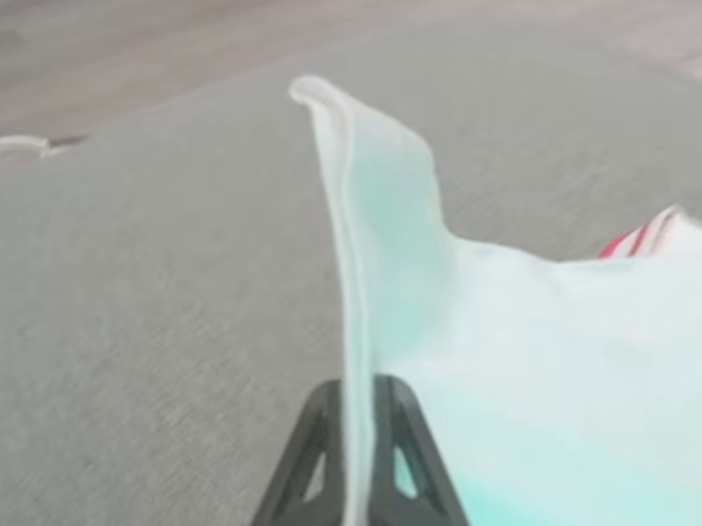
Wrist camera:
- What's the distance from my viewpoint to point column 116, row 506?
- 22.3 centimeters
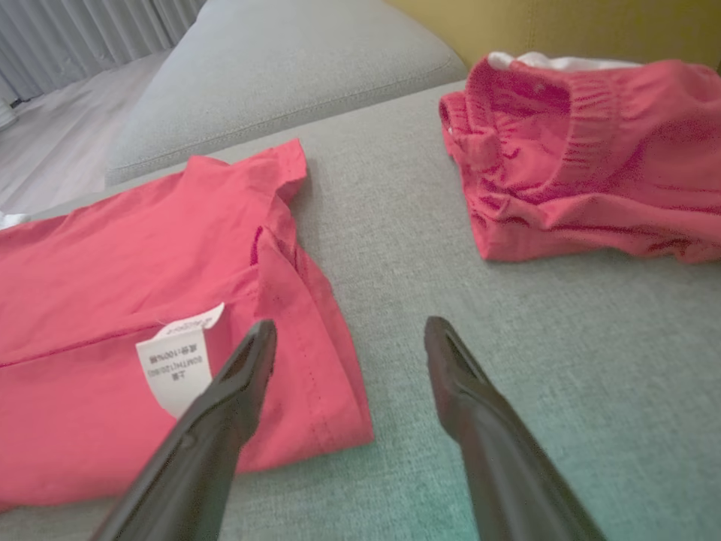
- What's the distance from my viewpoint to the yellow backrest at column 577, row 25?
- 43.6 centimeters
